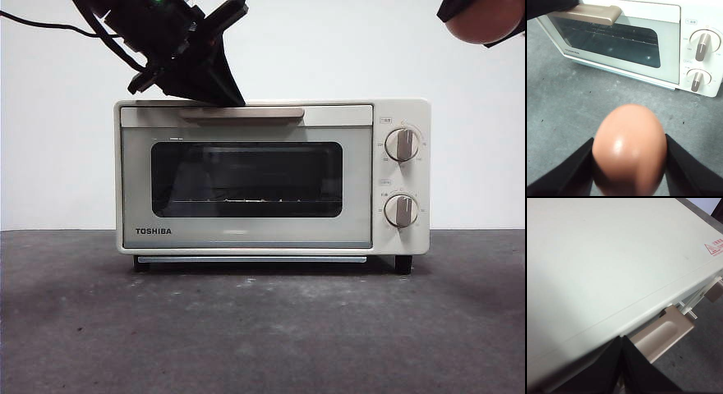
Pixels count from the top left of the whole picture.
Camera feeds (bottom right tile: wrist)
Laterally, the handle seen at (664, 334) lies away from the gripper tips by 1.2 inches to the right.
